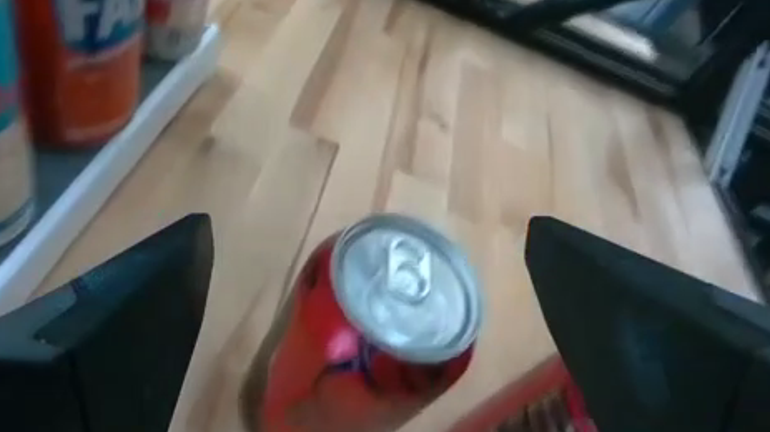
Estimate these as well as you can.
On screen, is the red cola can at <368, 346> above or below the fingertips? below
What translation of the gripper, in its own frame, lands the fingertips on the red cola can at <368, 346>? right: 4 millimetres, down: 56 millimetres, forward: 34 millimetres
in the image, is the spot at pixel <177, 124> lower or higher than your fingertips higher
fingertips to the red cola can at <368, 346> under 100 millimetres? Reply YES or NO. YES
